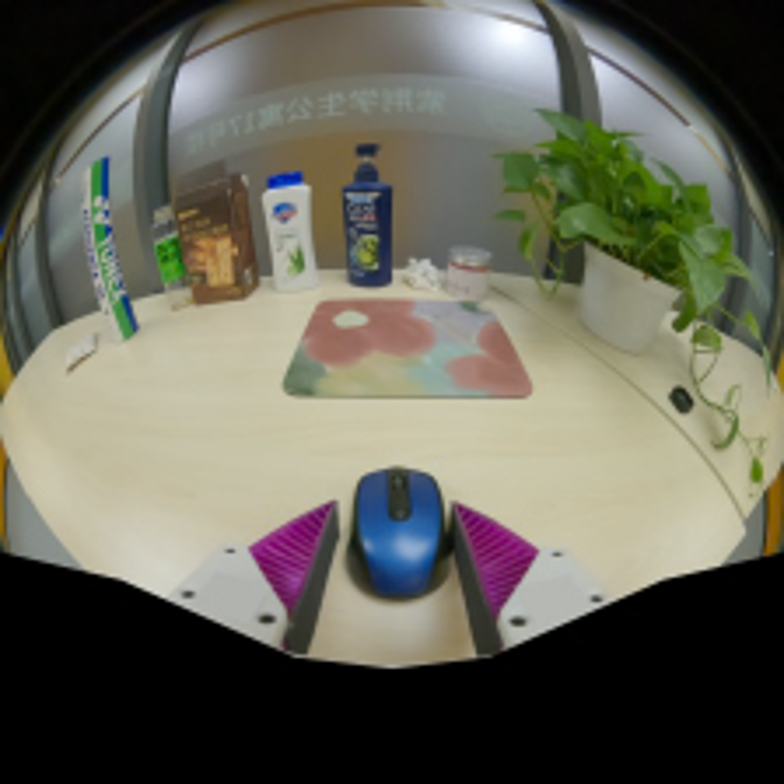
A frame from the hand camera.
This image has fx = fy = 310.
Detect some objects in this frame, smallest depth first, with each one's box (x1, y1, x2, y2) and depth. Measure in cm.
1. small white object: [497, 550, 609, 648]; 6.9 cm
2. small white object: [168, 546, 287, 648]; 7.0 cm
3. small white object: [581, 245, 679, 354]; 32.0 cm
4. floral mouse pad: [284, 301, 532, 399]; 34.6 cm
5. white bottle: [262, 172, 318, 290]; 37.0 cm
6. brown box: [175, 175, 259, 304]; 37.5 cm
7. dark blue pump bottle: [343, 144, 392, 287]; 38.0 cm
8. small white object: [332, 312, 371, 329]; 39.3 cm
9. glass jar: [444, 245, 494, 301]; 42.0 cm
10. green clear bottle: [150, 206, 192, 312]; 42.1 cm
11. small white object: [402, 259, 441, 290]; 46.8 cm

